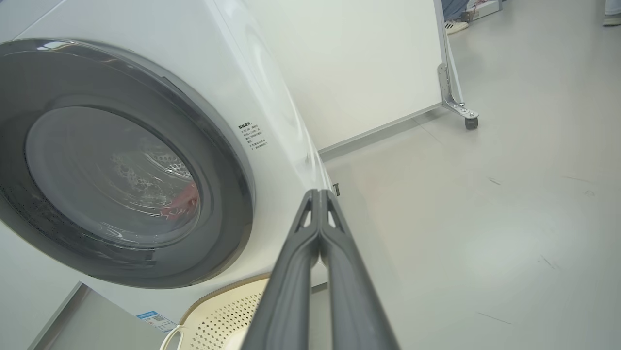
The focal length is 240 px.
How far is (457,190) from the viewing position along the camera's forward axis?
24.97 inches

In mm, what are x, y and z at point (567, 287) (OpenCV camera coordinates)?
(432, 189, 372)

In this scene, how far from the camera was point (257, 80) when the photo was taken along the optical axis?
13.98 inches

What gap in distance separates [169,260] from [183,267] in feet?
0.083

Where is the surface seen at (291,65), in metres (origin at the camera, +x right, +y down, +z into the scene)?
(-0.055, -0.365, 0.808)

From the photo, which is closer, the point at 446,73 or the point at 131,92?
the point at 131,92

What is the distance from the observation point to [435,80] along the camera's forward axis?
0.873 meters

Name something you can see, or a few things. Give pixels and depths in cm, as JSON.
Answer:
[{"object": "door", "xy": [233, 161], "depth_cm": 31.9}]

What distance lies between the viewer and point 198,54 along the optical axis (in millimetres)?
282

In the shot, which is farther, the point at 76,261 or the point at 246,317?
the point at 246,317

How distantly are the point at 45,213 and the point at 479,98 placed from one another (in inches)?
51.01

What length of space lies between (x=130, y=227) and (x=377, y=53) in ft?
2.751

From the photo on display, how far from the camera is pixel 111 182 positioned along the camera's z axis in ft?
1.240

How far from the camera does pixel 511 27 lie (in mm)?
1475

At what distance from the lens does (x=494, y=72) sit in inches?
42.74

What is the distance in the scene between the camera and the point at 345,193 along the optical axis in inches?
31.94

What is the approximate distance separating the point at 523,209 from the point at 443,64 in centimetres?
57.4

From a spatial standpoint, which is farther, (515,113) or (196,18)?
(515,113)
